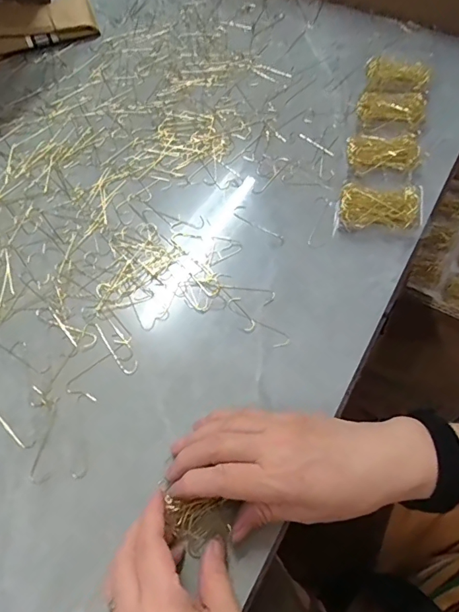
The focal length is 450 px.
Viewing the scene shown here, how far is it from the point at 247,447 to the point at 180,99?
0.428 metres

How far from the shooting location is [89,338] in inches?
15.42

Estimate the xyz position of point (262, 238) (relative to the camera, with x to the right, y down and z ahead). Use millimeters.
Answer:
(32, -65, 439)

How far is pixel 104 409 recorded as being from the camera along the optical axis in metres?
0.363

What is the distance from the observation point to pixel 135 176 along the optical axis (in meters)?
0.487

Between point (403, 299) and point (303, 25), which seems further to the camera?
point (303, 25)

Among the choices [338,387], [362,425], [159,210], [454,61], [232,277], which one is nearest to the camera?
[362,425]

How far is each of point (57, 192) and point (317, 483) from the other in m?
0.384

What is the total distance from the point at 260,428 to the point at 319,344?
0.102 meters

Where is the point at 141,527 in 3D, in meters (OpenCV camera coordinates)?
(-0.053, 0.134, 0.274)

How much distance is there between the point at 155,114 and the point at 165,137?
0.137 feet

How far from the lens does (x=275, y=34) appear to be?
615mm

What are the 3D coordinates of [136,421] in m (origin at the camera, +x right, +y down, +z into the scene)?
(-0.073, 0.091, 0.357)

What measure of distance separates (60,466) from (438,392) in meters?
0.544

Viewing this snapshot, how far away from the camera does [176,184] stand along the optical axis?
1.581 feet

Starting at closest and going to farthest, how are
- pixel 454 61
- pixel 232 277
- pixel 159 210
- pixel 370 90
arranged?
pixel 232 277, pixel 159 210, pixel 370 90, pixel 454 61

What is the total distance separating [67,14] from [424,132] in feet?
1.605

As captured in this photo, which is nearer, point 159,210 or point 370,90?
point 159,210

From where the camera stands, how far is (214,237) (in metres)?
0.441

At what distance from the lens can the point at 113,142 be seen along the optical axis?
1.695 ft

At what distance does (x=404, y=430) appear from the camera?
31.0cm

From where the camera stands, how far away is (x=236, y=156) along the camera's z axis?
0.496 metres

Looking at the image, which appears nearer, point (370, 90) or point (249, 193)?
point (249, 193)
